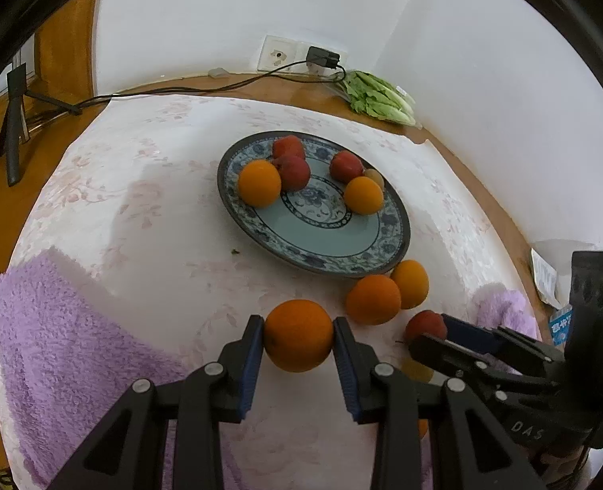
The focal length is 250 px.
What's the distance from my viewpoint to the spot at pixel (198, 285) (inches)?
About 5.4 in.

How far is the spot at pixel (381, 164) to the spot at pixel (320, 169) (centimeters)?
About 12.0 cm apart.

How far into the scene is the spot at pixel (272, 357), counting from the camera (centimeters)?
About 10.5 cm from the camera.

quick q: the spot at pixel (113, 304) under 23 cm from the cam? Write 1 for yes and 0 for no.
1

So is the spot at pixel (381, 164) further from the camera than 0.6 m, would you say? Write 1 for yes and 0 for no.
0

